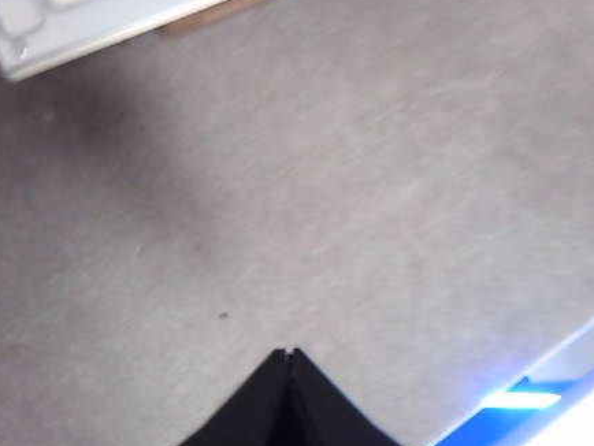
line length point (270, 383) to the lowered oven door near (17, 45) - 21.6 centimetres
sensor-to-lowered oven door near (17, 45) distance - 26.3 centimetres
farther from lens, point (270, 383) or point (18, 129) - point (18, 129)
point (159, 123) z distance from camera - 31.8 centimetres
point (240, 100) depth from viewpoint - 32.9 centimetres
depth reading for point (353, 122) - 33.9 centimetres
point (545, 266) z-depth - 34.6 centimetres
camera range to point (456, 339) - 32.8 centimetres
